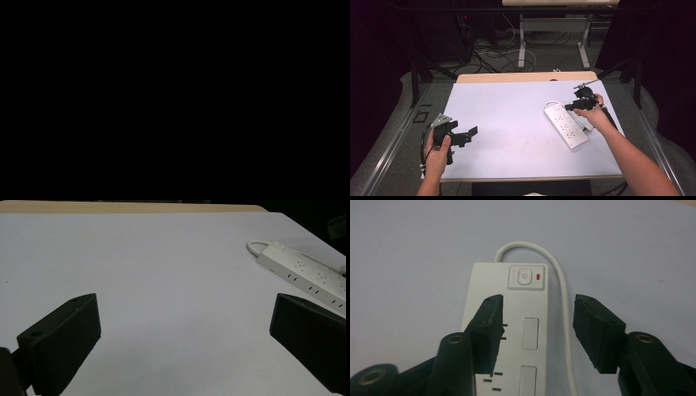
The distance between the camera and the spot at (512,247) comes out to 22.5 cm.
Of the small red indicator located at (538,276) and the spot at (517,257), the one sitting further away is the spot at (517,257).
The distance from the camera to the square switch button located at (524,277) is 18.4 cm.
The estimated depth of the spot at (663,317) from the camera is 18.3 cm.
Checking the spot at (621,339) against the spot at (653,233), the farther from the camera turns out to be the spot at (653,233).
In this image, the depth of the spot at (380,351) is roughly 20.0 cm.
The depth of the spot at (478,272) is 19.6 cm.
